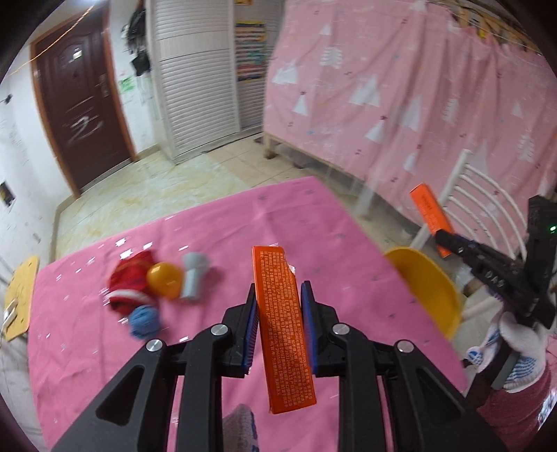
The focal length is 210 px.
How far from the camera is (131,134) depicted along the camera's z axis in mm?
1730

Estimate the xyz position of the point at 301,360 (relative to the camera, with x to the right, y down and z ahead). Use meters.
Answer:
(0.010, 0.060, 0.091)

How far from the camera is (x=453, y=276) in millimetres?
1054

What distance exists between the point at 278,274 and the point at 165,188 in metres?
1.80

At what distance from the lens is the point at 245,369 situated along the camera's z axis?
0.07m

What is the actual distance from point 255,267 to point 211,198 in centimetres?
149.0

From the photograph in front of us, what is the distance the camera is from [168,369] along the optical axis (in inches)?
2.38

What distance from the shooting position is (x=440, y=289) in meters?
0.36

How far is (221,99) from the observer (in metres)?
1.69

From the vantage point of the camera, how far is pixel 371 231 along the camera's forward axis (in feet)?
4.25

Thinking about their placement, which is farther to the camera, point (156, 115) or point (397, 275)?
point (156, 115)

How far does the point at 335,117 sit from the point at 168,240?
1287 mm

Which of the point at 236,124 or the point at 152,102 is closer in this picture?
the point at 152,102

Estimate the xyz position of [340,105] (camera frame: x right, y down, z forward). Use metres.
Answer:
(0.380, -0.820, 1.114)

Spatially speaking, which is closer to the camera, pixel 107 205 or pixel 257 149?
pixel 107 205

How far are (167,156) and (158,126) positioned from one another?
0.35 meters

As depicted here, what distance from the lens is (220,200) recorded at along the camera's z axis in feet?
1.05

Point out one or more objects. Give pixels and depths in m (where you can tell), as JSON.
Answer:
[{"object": "long orange cardboard box", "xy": [284, 330], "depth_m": 0.098}, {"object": "pink-clothed counter", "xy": [87, 348]}]
